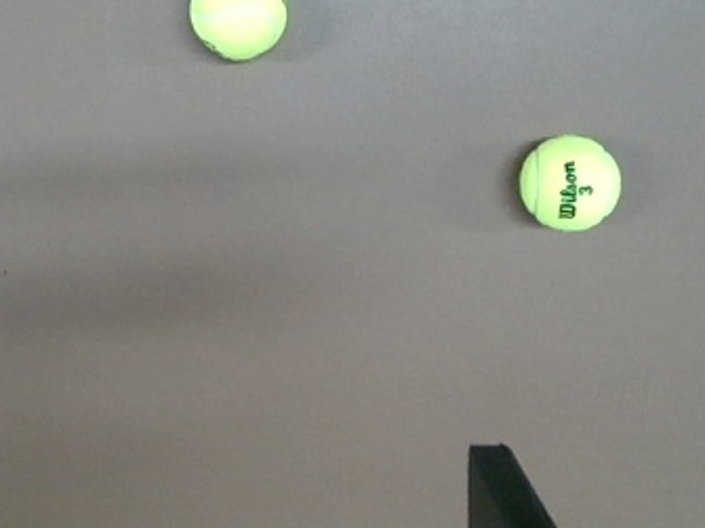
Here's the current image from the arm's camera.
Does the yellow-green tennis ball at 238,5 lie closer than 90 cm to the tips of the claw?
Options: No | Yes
Yes
